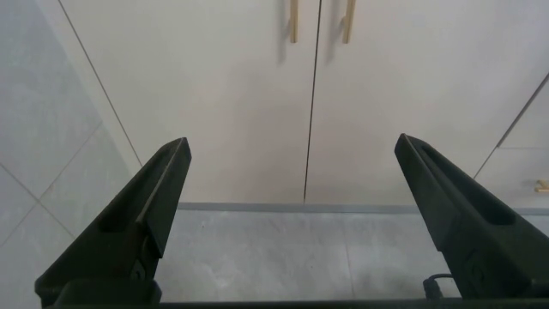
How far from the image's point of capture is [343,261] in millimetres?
686

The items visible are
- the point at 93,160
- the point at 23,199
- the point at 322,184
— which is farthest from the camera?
the point at 322,184

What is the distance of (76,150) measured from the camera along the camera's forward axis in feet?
1.573

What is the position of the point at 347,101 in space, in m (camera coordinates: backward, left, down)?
(-0.477, -0.126, -0.093)

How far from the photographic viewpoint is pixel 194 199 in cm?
66.6

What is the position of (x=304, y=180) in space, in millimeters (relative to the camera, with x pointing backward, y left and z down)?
(-616, -67, 53)

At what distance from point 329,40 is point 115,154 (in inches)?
18.67

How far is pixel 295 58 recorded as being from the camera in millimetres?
426

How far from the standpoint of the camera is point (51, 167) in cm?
43.4

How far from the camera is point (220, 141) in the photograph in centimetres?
54.0

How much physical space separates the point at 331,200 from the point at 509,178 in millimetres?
390

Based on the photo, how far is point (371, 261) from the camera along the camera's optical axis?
686 millimetres

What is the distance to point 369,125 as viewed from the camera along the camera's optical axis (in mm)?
512

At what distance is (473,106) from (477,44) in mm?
119

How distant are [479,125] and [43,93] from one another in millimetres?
730

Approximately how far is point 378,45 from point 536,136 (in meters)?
0.387

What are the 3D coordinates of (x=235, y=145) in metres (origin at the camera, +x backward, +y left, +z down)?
(-0.546, 0.075, -0.022)

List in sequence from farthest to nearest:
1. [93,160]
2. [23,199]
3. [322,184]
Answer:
[322,184], [93,160], [23,199]

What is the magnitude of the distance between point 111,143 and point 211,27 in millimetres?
333

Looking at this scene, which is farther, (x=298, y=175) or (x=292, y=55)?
(x=298, y=175)

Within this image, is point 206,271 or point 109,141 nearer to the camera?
point 109,141

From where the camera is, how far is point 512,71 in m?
0.439
